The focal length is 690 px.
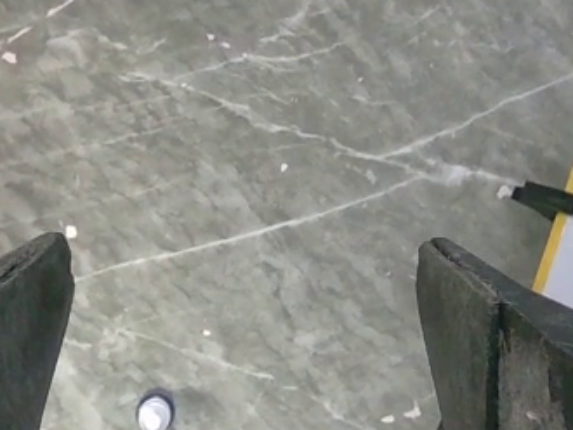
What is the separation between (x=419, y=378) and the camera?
0.415m

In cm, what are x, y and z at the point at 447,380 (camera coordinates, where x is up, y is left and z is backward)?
(-3.1, -3.0, -13.0)

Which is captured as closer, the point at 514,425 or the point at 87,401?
the point at 514,425

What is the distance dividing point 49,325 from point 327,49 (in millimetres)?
329

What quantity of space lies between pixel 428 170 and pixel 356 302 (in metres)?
0.093

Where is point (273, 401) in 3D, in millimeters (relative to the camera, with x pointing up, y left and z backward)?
(-107, 8, -402)

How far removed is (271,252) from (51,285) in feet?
0.918

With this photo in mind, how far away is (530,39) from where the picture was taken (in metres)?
0.447

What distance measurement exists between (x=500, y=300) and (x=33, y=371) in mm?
81

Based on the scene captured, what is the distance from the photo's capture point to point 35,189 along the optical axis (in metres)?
0.394

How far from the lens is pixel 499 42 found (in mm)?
444

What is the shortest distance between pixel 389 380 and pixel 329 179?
0.409ft

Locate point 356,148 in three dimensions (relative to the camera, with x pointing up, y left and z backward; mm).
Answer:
(42, -43, -424)

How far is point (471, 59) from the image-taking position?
0.440 metres

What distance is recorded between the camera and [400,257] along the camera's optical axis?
421mm

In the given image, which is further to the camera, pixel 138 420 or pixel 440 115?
pixel 440 115

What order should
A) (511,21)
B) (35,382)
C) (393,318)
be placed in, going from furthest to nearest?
(511,21) > (393,318) > (35,382)

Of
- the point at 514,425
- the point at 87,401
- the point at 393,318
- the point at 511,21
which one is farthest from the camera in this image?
the point at 511,21

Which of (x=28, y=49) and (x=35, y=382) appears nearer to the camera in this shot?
(x=35, y=382)

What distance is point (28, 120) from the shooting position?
398mm

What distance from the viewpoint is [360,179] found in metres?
0.422

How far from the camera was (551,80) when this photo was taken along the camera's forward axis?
1.464 ft

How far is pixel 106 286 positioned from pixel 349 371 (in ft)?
0.493
